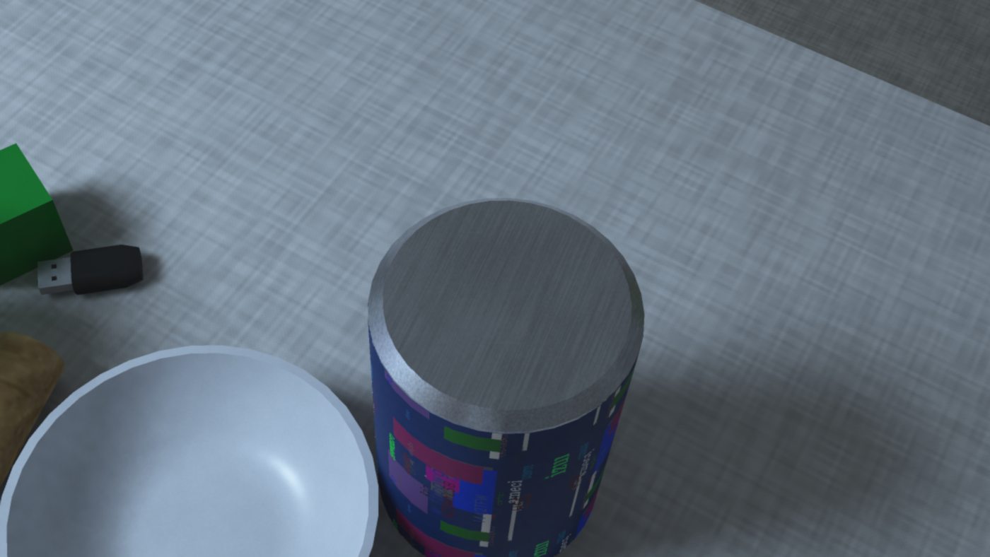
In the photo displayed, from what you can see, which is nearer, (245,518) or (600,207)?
(245,518)

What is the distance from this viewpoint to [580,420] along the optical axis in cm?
31.1

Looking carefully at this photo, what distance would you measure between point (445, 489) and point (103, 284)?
6.73 inches

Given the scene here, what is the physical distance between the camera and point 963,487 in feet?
1.38

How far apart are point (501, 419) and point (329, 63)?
0.26 meters

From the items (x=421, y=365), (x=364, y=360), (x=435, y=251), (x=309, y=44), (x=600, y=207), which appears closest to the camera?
(x=421, y=365)

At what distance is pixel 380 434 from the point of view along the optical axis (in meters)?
0.36

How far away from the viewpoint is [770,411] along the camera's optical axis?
0.43 metres

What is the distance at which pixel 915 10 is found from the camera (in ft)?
5.46

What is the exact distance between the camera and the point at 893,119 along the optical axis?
1.688ft

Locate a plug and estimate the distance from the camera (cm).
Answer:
[92, 271], 44.0 cm

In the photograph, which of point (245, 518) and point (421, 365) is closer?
point (421, 365)

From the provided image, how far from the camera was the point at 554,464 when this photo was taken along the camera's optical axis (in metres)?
0.33

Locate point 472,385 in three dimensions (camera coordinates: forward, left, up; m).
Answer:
(0.307, 0.006, -0.027)

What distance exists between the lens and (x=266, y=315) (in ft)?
1.46

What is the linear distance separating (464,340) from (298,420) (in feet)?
0.36

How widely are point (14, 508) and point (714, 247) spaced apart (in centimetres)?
26.5

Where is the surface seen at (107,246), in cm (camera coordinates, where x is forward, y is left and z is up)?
(45.8, 14.6, 1.2)
